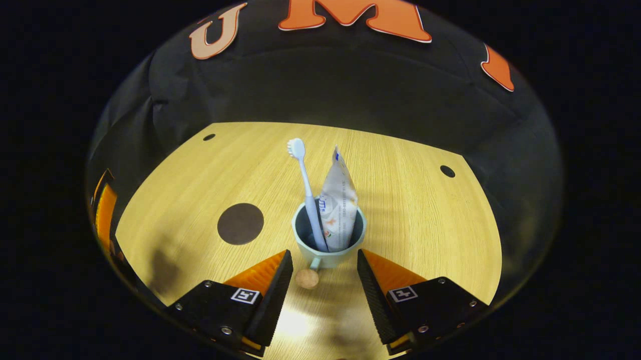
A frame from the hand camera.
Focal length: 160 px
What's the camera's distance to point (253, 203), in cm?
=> 27.8
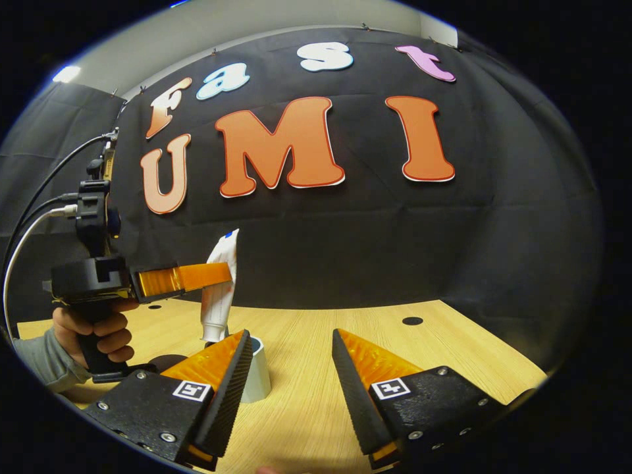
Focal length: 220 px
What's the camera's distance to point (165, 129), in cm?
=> 61.1
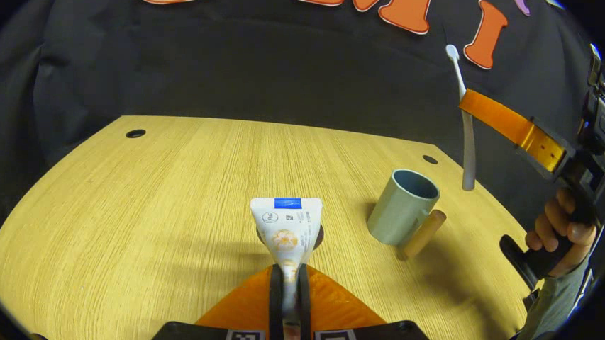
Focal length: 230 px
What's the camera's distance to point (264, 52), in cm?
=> 53.3
